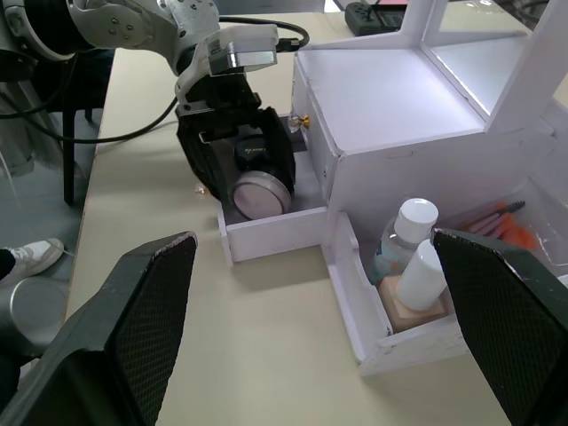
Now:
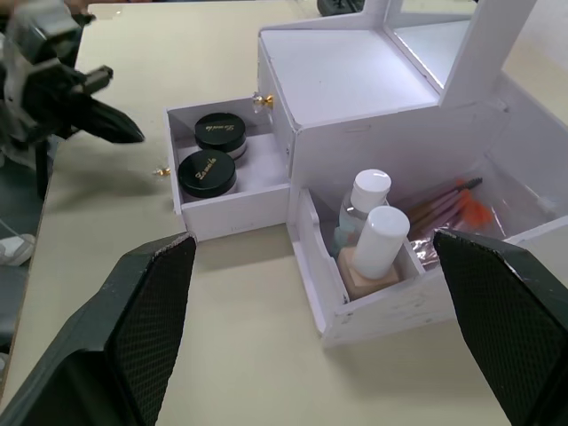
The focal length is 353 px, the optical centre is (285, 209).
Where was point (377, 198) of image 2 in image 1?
[424, 229]
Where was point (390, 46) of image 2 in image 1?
[428, 66]
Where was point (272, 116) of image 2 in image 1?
[307, 135]
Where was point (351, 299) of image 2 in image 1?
[394, 331]
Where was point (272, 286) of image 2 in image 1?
[308, 309]
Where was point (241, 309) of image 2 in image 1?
[278, 332]
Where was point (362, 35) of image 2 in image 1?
[400, 54]
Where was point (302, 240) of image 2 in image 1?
[338, 264]
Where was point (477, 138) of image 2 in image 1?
[521, 163]
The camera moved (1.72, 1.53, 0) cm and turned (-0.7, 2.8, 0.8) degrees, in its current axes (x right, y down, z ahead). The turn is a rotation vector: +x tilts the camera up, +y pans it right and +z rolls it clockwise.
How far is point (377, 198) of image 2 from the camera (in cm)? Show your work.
In image 1: (424, 229)
Lens distortion: small
With the camera's turn undone = (424, 229) rotated by (0.7, -2.8, -0.8) degrees = (405, 223)
Shift in x = 405 − 377 = 28 px
Pixels from centre = 405 − 285 = 120 px
Depth = (focal length × move right − pixels from centre × move ahead) / shift = (353 × 1.72 − 120 × 0) / 28 = (607.16 − 0) / 28 = 607.16 / 28 = 21.7 cm
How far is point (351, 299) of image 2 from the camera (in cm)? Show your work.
In image 1: (394, 331)
Lens distortion: small
With the camera's turn undone = (394, 331) rotated by (0.7, -2.8, -0.8) degrees = (377, 323)
Shift in x = 377 − 351 = 26 px
Pixels from centre = 377 − 285 = 92 px
Depth = (focal length × move right − pixels from centre × move ahead) / shift = (353 × 1.72 − 92 × 0) / 26 = (607.16 − 0) / 26 = 607.16 / 26 = 23.4 cm
